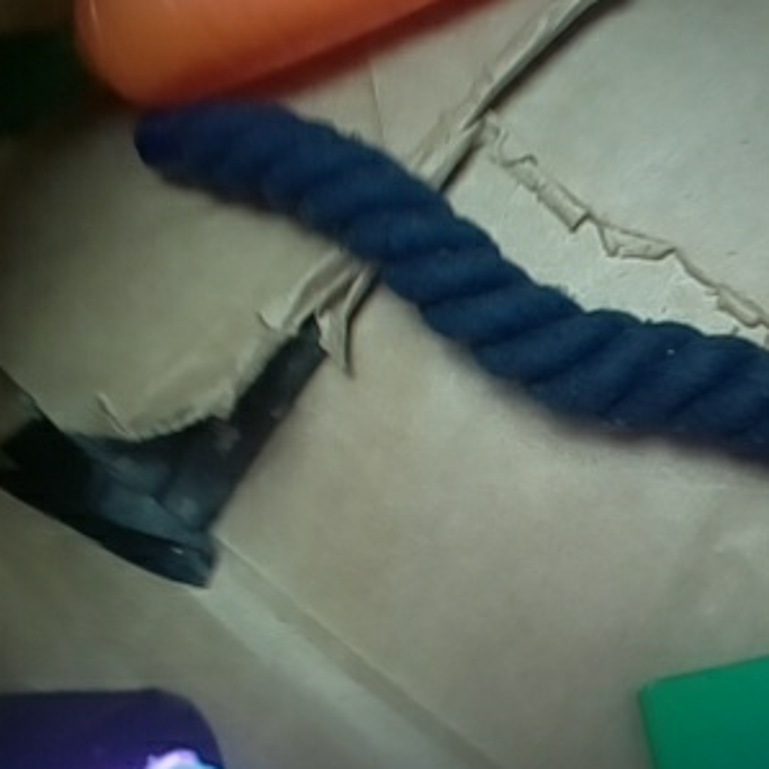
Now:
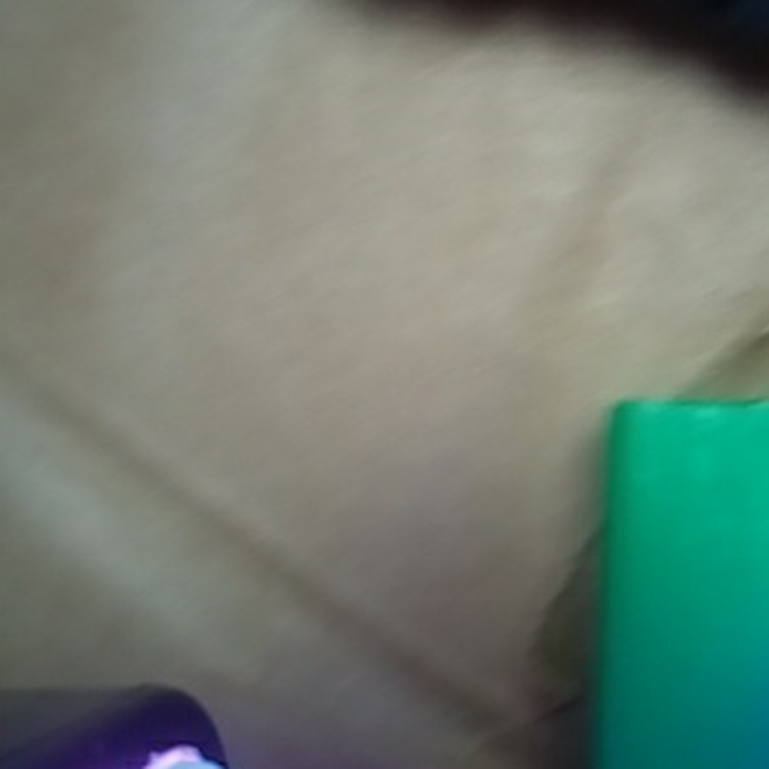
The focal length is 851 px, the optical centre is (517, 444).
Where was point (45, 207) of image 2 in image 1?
[355, 548]
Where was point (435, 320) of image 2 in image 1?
[599, 622]
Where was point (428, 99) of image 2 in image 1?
[592, 484]
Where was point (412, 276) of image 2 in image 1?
[584, 595]
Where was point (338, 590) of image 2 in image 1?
out of view
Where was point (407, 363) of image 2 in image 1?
[581, 650]
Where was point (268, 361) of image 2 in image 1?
[493, 647]
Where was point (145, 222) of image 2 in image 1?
[417, 559]
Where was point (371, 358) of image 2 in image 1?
[558, 646]
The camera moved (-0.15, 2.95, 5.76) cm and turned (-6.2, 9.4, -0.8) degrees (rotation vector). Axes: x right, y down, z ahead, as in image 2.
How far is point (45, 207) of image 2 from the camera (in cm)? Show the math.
In image 1: (355, 548)
Lens distortion: too large to triangulate
Estimated depth ≈ 9.6 cm
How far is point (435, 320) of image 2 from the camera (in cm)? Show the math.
In image 1: (599, 622)
Lens distortion: small
Without the rotation = (599, 622) rotated by (6.2, -9.4, 0.8) degrees = (457, 527)
Disparity in y = 527 - 320 = 207 px
Pixels from centre = 527 - 444 = 83 px
Depth = (focal length * move down - pixels from centre * move ahead) / disparity = (851 * 2.95 - 83 * 5.76) / 207 = (2510.45 - 478.08) / 207 = 2032.37 / 207 = 9.8 cm
